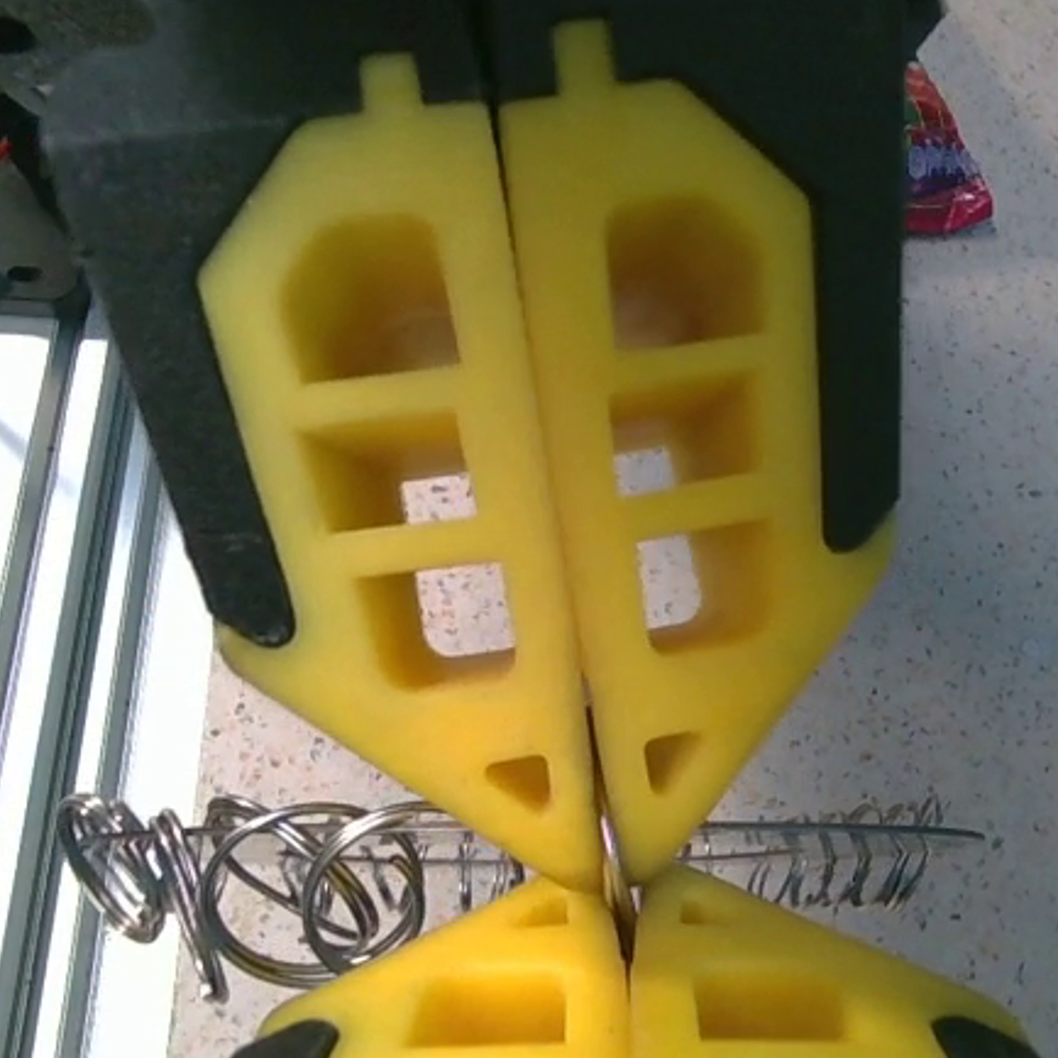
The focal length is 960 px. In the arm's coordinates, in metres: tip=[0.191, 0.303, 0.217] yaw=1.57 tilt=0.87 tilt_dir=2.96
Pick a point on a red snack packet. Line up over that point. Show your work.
Red snack packet: at (946, 194)
Spot straight below the gripper: (491, 942)
Gap right in the picture ≈ 0.176 m
Gap up in the picture ≈ 0.289 m
Picture right, in the arm's axes = (cos(yaw), sin(yaw)) = (cos(1.57), sin(1.57)) = (0.001, 1.000)
Picture up, in the arm's axes = (-sin(yaw), cos(yaw)) = (-1.000, 0.001)
Move = gap right · picture right + gap up · picture up = 0.176 · (0.001, 1.000) + 0.289 · (-1.000, 0.001) = (-0.289, 0.176) m
Target = tip + move = (0.191, 0.303) + (-0.289, 0.176) = (-0.098, 0.479) m
Length of the move = √((-0.289)² + 0.176²) = 0.338 m
Lined up to begin with (within 0.02 m)? 0.338 ≥ 0.02, so no
